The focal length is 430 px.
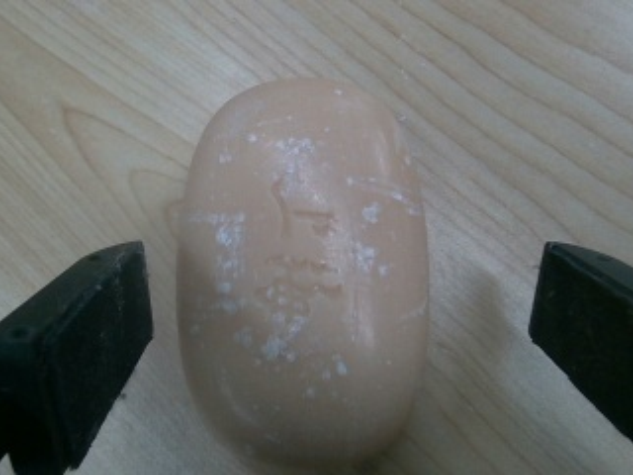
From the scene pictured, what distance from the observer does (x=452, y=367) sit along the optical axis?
110 mm

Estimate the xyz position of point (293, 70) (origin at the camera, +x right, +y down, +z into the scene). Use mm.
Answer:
(-7, -50, 129)

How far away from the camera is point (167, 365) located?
11.3 centimetres

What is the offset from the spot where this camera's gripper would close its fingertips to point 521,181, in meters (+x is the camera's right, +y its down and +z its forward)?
(0.050, -0.022, 0.007)

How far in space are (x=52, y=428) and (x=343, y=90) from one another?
0.09 meters

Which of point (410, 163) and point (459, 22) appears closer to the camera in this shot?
point (410, 163)

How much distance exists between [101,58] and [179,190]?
0.171 feet

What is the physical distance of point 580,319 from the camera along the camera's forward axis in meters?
0.08

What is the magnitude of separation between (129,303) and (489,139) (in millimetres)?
102

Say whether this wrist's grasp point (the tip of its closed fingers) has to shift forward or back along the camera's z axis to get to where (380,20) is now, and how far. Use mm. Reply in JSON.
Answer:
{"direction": "forward", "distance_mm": 19}

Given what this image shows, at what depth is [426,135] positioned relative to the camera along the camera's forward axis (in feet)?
0.40

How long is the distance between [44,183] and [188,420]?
81 millimetres

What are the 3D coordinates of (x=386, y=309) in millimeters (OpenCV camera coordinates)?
(14, 15, 88)

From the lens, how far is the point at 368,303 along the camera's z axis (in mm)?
88

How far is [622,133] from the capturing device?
0.12 metres

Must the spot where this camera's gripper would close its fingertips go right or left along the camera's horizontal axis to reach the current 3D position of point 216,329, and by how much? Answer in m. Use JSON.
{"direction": "left", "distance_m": 0.027}

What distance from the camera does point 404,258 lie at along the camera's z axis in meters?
0.09

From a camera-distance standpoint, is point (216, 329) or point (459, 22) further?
point (459, 22)

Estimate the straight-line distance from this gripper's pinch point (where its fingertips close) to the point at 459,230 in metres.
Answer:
0.03

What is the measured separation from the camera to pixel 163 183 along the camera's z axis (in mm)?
123

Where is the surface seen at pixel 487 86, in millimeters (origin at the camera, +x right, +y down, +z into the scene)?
(50, -44, 126)

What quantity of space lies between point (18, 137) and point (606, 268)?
15.5cm

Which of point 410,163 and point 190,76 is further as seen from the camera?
point 190,76

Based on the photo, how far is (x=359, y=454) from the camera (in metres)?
0.09

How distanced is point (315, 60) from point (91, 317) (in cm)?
9.7
